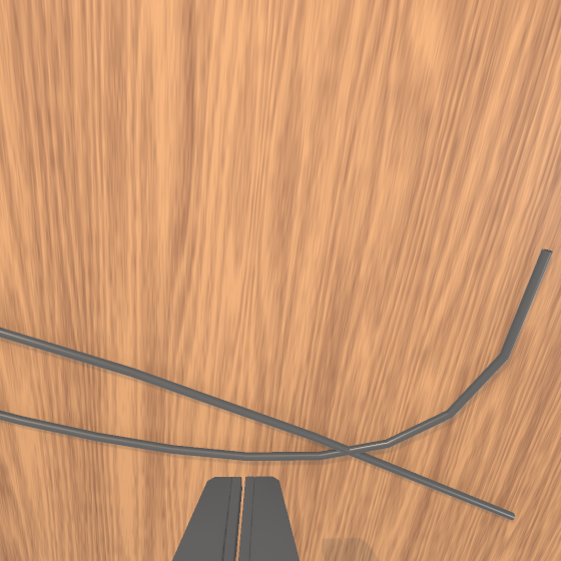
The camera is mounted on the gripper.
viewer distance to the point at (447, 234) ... 0.146 meters.
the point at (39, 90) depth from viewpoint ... 0.129 meters.
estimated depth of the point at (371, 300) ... 0.154 meters.
